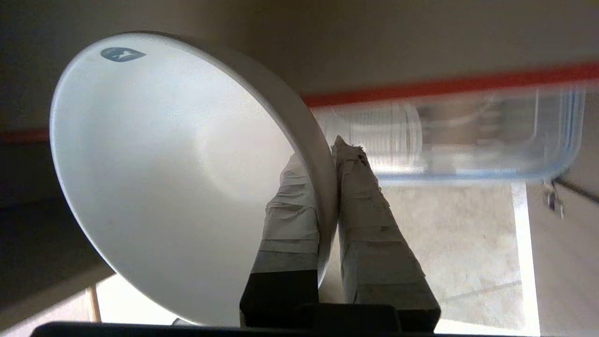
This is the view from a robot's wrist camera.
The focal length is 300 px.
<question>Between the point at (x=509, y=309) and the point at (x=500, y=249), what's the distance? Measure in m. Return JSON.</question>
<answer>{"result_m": 0.125}</answer>
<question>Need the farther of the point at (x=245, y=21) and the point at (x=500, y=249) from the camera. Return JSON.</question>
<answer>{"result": "point at (x=500, y=249)"}</answer>
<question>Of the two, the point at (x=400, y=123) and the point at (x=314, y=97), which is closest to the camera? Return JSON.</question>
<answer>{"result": "point at (x=314, y=97)"}</answer>
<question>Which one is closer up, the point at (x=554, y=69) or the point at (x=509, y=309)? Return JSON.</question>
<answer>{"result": "point at (x=554, y=69)"}</answer>
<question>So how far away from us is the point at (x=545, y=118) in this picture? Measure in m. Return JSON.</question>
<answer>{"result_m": 0.297}</answer>
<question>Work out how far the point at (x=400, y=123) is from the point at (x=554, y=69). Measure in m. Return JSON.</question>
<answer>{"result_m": 0.234}</answer>
